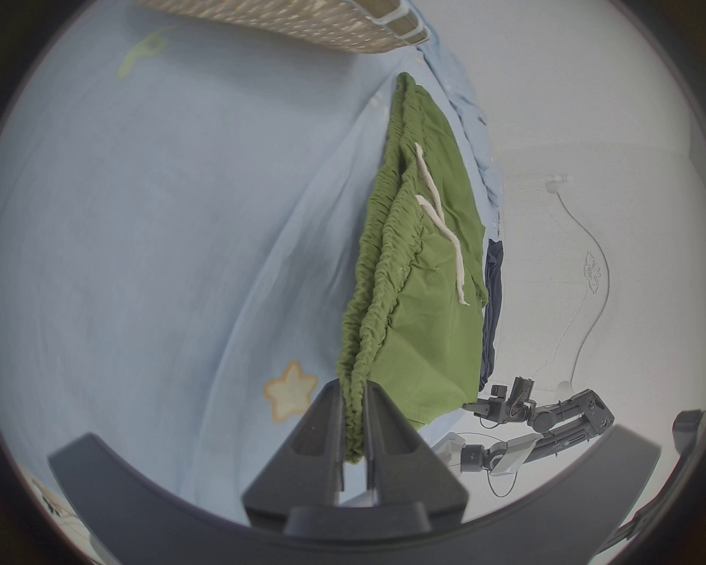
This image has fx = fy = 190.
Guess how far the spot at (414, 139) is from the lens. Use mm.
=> Looks like 153 millimeters.
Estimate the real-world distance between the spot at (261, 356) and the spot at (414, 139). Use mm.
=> Roughly 216 millimeters in a straight line.
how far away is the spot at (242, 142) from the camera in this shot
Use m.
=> Depth: 0.073 meters.
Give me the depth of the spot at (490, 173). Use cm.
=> The depth is 61.8 centimeters.
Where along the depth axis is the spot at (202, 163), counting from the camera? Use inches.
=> It's 2.4 inches away.
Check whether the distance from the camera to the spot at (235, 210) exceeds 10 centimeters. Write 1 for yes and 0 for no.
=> 0
